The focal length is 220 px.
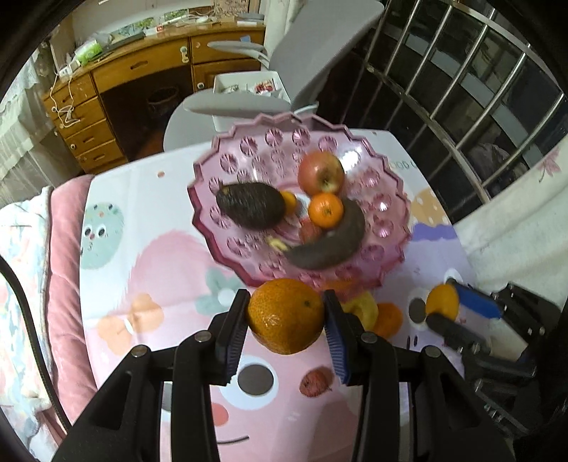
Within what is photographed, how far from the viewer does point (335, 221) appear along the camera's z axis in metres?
0.260

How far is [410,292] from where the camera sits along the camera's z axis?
0.280 meters

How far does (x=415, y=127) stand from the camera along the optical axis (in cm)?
49.1

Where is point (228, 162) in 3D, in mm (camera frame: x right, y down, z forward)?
(-72, -104, 270)

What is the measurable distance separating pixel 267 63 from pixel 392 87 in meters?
0.522

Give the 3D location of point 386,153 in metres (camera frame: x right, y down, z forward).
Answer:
(0.217, -0.184, 0.399)

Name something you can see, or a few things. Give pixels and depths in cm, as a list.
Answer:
- avocado (250,206): 22.1 cm
- tangerine (326,210): 25.7 cm
- cartoon-print cloth (159,269): 24.6 cm
- small red fruit (312,382): 19.8 cm
- grey chair (312,64): 41.3 cm
- dark banana (329,245): 23.5 cm

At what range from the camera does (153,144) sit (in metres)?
1.151

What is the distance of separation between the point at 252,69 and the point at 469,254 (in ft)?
3.675

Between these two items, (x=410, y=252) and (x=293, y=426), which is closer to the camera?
(x=293, y=426)

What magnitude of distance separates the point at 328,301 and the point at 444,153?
57.5 cm

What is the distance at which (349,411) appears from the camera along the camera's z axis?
20.3cm

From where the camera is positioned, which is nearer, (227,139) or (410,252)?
(227,139)

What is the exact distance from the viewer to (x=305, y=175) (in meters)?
0.273

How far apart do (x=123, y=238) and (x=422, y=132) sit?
729 mm

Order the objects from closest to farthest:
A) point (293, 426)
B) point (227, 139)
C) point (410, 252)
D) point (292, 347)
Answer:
point (292, 347) → point (293, 426) → point (227, 139) → point (410, 252)

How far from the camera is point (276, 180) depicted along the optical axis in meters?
0.318

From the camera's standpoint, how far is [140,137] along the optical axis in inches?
44.83
